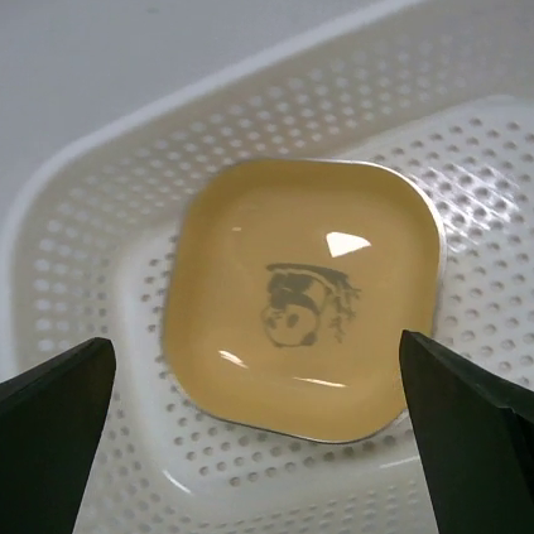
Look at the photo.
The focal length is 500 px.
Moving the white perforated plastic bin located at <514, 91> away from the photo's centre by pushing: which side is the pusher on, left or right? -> Left.
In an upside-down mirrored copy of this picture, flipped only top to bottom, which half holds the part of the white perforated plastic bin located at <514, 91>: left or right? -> Right.
